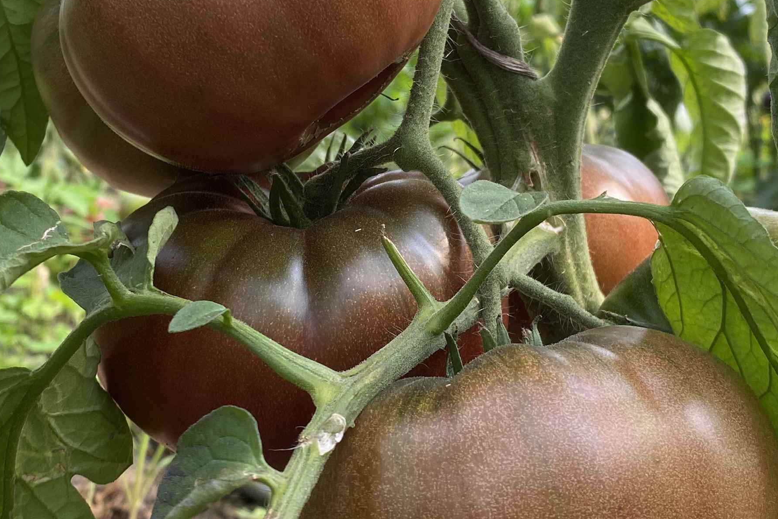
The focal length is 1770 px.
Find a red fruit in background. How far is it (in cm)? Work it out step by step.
Position in the image: (618, 229)
Opposite edges: (615, 145), (620, 281)
Apparent size = sqrt((620 - 615)^2 + (281 - 145)^2) = 136 px
Physical size ≈ 3.7 cm
Depth = focal length * physical size / apparent size = 1770 * 3.7 / 136 = 48.2 cm
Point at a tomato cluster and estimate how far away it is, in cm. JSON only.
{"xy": [462, 462], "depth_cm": 35.4}
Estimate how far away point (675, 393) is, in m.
0.368
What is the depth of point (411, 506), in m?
0.355
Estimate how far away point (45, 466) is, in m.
0.415
